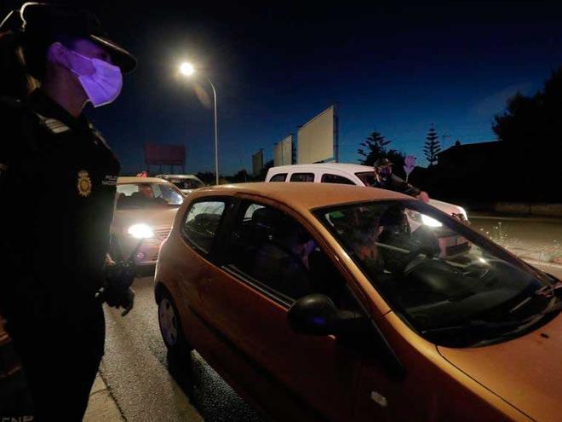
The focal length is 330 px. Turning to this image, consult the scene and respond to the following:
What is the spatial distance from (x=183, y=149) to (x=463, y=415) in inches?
2889

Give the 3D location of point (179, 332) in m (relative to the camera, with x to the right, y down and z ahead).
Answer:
(-0.91, 1.09, 2.97)

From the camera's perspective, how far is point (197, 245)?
2.78 meters

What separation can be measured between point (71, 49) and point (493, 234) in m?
12.4

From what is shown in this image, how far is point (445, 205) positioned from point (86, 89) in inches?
255

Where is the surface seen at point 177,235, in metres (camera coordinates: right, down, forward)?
(-0.97, 0.23, 3.10)

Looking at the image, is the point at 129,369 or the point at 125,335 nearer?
the point at 129,369

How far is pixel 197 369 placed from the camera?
2936 mm

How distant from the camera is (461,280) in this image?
2045mm

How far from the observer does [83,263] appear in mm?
1344

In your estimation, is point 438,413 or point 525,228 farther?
point 525,228

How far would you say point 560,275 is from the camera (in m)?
5.75

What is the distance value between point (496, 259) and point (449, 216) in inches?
16.8

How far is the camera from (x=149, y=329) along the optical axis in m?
3.76

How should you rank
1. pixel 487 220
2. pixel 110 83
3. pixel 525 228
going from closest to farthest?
1. pixel 110 83
2. pixel 525 228
3. pixel 487 220

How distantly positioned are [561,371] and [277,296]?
4.23 ft

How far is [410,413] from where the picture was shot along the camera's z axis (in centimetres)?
127

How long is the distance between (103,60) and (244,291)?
144cm

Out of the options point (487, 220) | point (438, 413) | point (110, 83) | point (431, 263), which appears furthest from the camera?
point (487, 220)

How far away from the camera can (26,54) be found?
1248 millimetres

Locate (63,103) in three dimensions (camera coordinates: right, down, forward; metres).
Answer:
(-0.87, -0.43, 1.33)

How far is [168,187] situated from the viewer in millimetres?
7537

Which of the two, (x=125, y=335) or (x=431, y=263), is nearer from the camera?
(x=431, y=263)
